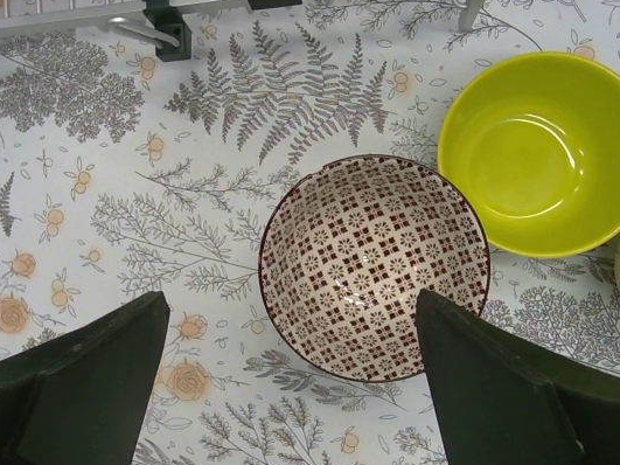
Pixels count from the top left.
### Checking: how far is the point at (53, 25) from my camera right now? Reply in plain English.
From the lens, the point at (53, 25) is about 10.6 in away.

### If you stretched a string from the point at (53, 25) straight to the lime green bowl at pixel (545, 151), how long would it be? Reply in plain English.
The point at (53, 25) and the lime green bowl at pixel (545, 151) sit about 12.3 in from each other.

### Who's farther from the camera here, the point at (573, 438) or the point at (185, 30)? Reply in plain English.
Comparing the point at (185, 30) and the point at (573, 438), the more distant object is the point at (185, 30).

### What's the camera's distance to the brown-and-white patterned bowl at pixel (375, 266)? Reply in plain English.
The brown-and-white patterned bowl at pixel (375, 266) sits 11.1 in from the camera.

